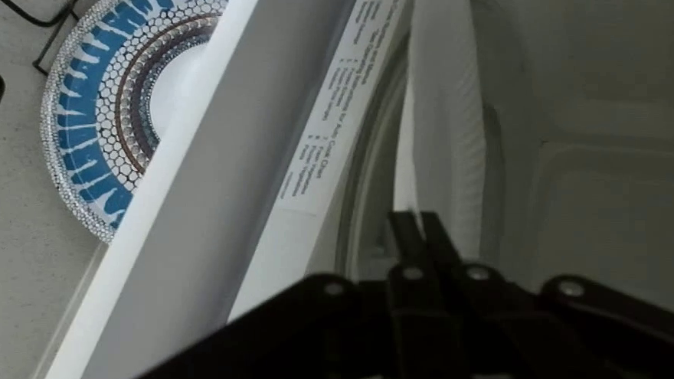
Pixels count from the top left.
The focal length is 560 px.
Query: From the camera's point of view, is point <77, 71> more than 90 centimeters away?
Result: no
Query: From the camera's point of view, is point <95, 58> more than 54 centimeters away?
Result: yes
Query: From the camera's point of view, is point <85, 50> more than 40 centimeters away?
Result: yes
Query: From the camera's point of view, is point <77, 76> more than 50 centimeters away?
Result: yes
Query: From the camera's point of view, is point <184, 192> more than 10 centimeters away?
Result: yes
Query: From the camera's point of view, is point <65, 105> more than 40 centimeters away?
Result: yes
